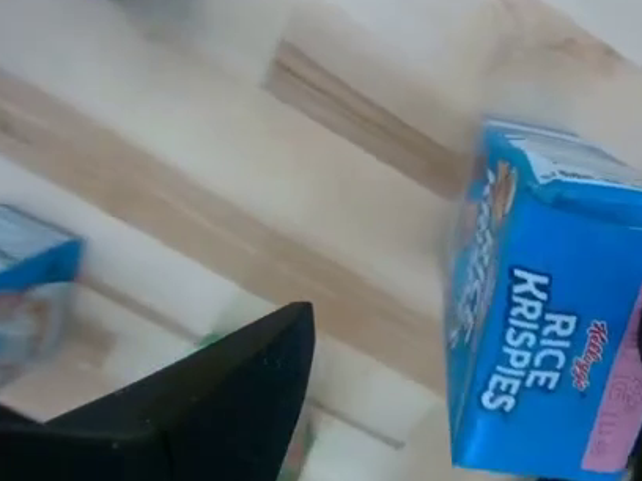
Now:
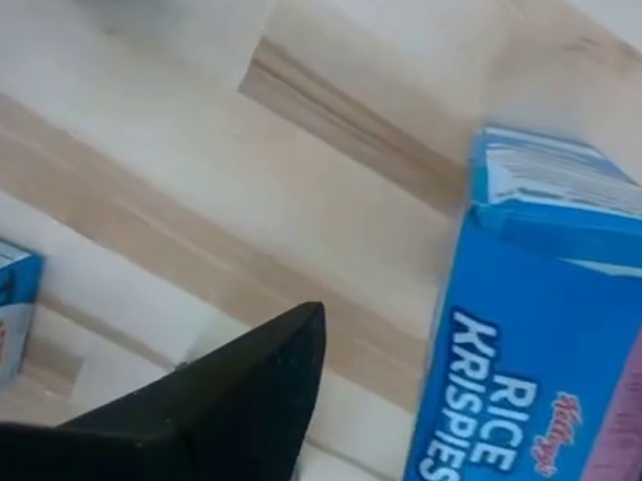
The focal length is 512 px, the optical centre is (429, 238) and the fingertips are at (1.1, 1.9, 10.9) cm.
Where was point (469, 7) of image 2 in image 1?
[466, 11]
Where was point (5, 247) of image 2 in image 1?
[50, 232]
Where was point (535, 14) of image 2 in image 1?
[524, 18]
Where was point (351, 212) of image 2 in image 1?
[361, 197]
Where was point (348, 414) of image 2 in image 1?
[360, 383]
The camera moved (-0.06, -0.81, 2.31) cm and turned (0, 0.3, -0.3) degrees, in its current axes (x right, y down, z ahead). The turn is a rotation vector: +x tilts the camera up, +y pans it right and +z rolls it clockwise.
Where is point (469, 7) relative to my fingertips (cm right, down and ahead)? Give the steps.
Match in image 1: (466, 11)
Lens distortion: small
Corrected for the turn = (466, 11) rotated by (0, -0.3, 0.3) degrees = (464, 11)
Disparity in x = 464 − 469 = -5 px, too small to triangulate
Estimated depth ≈ 17.5 cm
Right of the camera = (x − centre x) × depth / focal length = (469 − 429) × 17.5 / 512 = 1.4 cm
Down from the camera = (y − centre y) × depth / focal length = (7 − 238) × 17.5 / 512 = -7.9 cm
From the fingertips = (right, down, depth) − fingertips = (1.4, -7.9, 17.5) − (1.1, 1.9, 10.9) = (0.3, -9.8, 6.6) cm
Between the fingers? no
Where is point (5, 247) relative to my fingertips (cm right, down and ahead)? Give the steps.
Match in image 1: (50, 232)
Lens distortion: small
Corrected for the turn = (50, 232) rotated by (0, -0.3, 0.3) degrees = (46, 230)
Disparity in x = 46 − 5 = 41 px
Pixels from centre = 46 − 429 = -383 px
Depth = (focal length × move right − pixels from centre × move ahead) / disparity = (512 × (-0.06) − (-383) × 2.31) / 41 = (-30.72 − (-884.73)) / 41 = 854.01 / 41 = 20.8 cm
Right of the camera ≈ -17.5 cm
Down from the camera ≈ 0.4 cm
From the fingertips = (right, down, depth) − fingertips = (-17.5, 0.4, 20.8) − (1.1, 1.9, 10.9) = (-18.6, -1.5, 9.9) cm
Between the fingers? no
